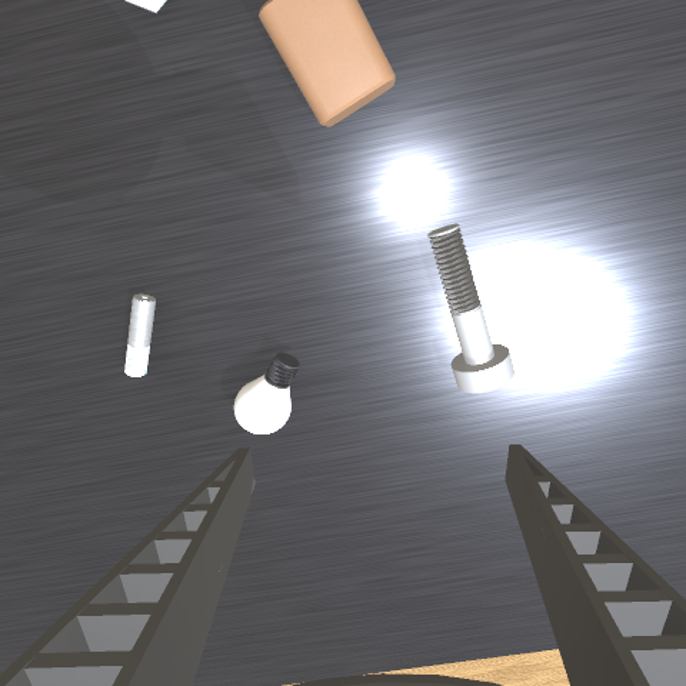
**Question:** The charger @ <329, 53>: how far above or below the gripper axis, as the wrist camera sees it in centimetres? Use a full sentence.
**Answer:** The gripper's vertical error to the charger @ <329, 53>, expressed in its own frame, is 10.6 cm up.

**Question:** The surface at <373, 16>: how far above or below the gripper axis, as the wrist camera sees it in centimetres? Use a full sentence.
**Answer:** The gripper's vertical error to the surface at <373, 16>, expressed in its own frame, is 12.3 cm up.

**Question:** Can you confirm the jaws are lined up with the bolt @ <469, 317> to within 2 cm? (yes/no)
**Answer:** No

**Question:** What distance is the battery @ <139, 335> from the robot's fingertips in centimetres? Use a full sentence.
**Answer:** The distance separating the battery @ <139, 335> from the fingertips is 18.2 cm.

**Question:** Is the charger @ <329, 53> located at the right of the gripper, in this picture? (yes/no)
**Answer:** No

**Question:** Checking: how far is the charger @ <329, 53> from my camera right now in centimetres? Use a full sentence.
**Answer:** Relative to the camera, the charger @ <329, 53> sits at a depth of 18.3 cm.

**Question:** sideways offset the bulb @ <267, 398> vs gripper
In centimetres, please. Use a full sentence.
**Answer:** The left/right gap between the gripper fingers and the bulb @ <267, 398> measures 5.8 cm to the left.

**Question:** How far should I advance the hand so its fingertips are level with the bolt @ <469, 317> in centimetres? Use a full sentence.
**Answer:** To be level with the bolt @ <469, 317>, the gripper must still advance 11.4 cm.

